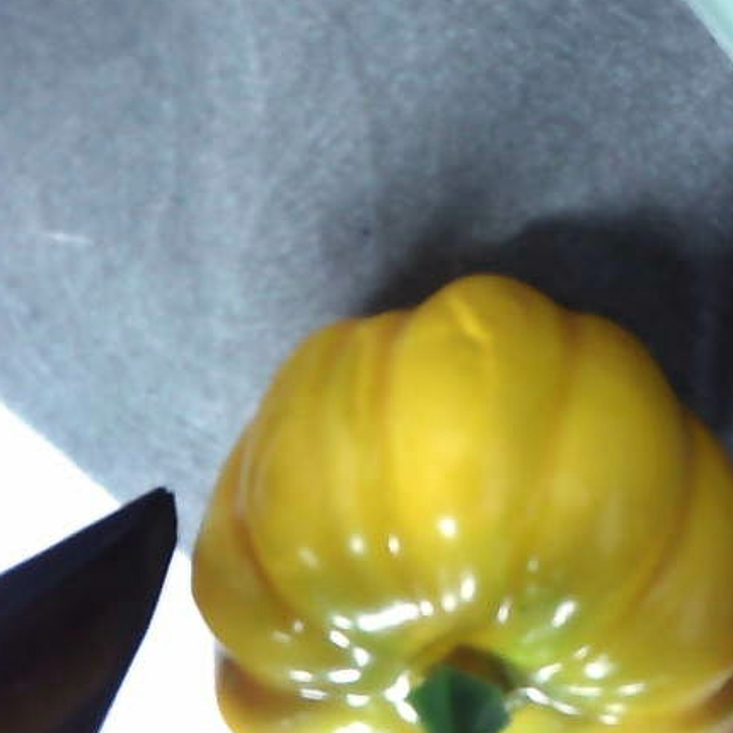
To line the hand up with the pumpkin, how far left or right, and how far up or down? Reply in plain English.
Needs 1 mm right and 23 mm up to point at the pumpkin.
